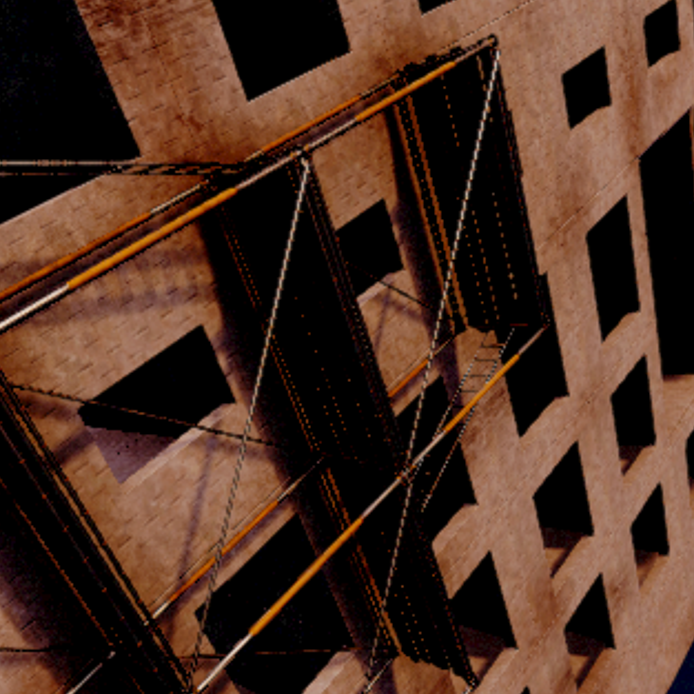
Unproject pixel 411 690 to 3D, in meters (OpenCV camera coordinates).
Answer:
(1.20, 6.27, 12.23)

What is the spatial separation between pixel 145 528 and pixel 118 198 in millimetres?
3782

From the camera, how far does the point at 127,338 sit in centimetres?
806

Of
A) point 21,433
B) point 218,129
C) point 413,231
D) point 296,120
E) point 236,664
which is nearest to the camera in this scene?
point 21,433

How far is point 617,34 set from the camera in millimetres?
17360

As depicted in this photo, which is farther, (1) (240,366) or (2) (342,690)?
(2) (342,690)

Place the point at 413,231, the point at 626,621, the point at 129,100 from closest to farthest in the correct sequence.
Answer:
the point at 129,100 → the point at 413,231 → the point at 626,621

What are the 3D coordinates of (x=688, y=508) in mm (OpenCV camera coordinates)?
(10368, 5172, 22810)

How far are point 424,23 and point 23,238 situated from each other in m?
7.62

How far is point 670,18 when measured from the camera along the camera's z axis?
1987cm

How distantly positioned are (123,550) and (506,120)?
7652 millimetres

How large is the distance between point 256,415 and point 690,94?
16265 mm

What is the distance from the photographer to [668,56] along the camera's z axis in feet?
65.3

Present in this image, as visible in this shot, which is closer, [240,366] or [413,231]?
[240,366]

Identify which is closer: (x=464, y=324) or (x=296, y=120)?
(x=296, y=120)

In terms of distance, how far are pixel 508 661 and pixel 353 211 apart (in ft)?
33.3

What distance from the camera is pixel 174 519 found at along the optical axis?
332 inches

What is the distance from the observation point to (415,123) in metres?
12.1

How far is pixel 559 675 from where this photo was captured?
1674cm

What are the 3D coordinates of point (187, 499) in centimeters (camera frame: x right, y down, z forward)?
(-202, 194, 861)

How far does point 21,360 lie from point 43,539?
6.15 ft

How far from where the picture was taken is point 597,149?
16915mm

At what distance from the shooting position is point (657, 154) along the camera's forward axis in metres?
22.0
